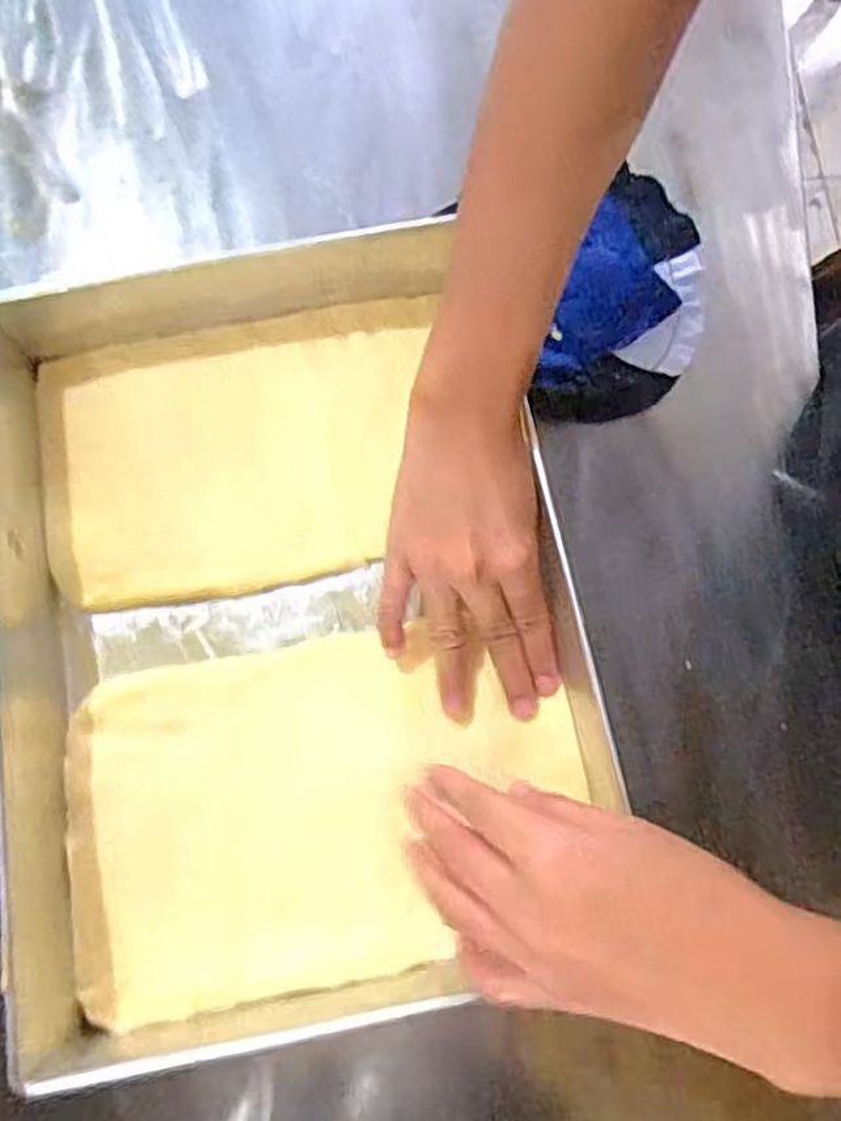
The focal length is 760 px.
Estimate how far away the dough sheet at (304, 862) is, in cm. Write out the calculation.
Endpoints: (66, 866), (581, 762)
Actual span ≈ 25.8 cm
Span in the image = √((581 - 66)² + (866 - 762)²) = 525 px
Depth = focal length · actual span / span in the image = 760 · 25.8 / 525 = 37.3 cm
